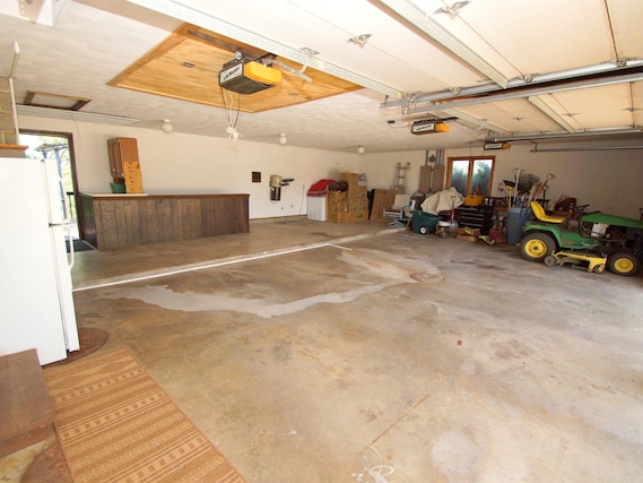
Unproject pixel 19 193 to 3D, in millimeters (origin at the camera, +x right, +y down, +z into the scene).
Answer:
(-2103, -331, 2185)

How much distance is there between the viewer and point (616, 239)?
17.6ft

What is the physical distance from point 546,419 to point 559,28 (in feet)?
7.98

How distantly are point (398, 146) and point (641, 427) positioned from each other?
8.10m

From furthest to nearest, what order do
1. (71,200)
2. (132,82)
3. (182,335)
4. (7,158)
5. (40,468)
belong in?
(71,200)
(132,82)
(182,335)
(7,158)
(40,468)

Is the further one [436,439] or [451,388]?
[451,388]

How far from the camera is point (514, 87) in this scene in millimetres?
3021

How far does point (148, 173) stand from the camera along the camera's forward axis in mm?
7154

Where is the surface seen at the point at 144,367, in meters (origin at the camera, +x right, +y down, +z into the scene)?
(-1.36, 0.96, 2.40)

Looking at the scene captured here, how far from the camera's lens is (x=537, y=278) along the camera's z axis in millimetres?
4760

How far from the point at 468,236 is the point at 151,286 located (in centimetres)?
697

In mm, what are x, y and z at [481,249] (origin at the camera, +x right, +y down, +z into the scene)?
(3477, 172, 6743)

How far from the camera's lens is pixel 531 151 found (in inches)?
307

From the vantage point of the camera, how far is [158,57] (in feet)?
9.23

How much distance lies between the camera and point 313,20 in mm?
1968

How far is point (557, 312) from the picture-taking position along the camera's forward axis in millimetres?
3537

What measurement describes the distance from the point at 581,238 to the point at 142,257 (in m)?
7.45

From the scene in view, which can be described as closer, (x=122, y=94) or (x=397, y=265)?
(x=122, y=94)

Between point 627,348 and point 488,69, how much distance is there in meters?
2.76

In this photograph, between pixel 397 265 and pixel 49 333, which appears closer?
pixel 49 333

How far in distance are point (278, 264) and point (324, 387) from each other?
3.20 meters

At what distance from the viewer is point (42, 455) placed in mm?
1656

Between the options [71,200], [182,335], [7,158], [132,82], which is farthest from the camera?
[71,200]
